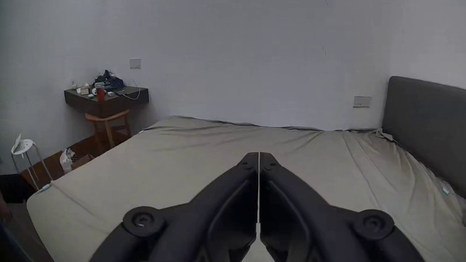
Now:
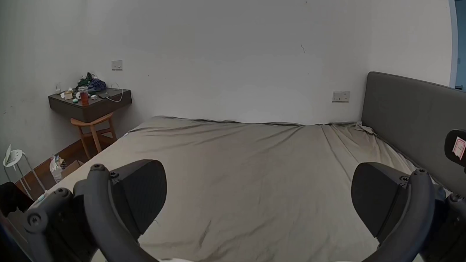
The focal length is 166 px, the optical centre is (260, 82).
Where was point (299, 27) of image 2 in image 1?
[320, 29]
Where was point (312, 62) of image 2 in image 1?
[333, 66]
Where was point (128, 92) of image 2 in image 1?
[145, 90]
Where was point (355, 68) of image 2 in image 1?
[377, 72]
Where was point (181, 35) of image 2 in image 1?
[201, 36]
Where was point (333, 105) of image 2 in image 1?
[353, 111]
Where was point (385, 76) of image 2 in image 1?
[407, 81]
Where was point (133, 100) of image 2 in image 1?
[150, 98]
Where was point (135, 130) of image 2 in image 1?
[150, 129]
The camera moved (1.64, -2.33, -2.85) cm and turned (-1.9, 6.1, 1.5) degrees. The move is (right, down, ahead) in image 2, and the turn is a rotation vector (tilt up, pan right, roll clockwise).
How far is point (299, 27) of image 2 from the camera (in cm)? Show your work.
Match in image 1: (320, 29)
Lens distortion: too large to triangulate
Depth: about 127.2 cm
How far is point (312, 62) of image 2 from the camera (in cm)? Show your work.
Match in image 1: (333, 66)
Lens distortion: small
With the camera's turn undone = (333, 66) rotated by (1.9, -6.1, -1.5) degrees = (313, 60)
Parallax in y = 60 - 62 = -2 px, too small to triangulate
Depth: about 132.3 cm
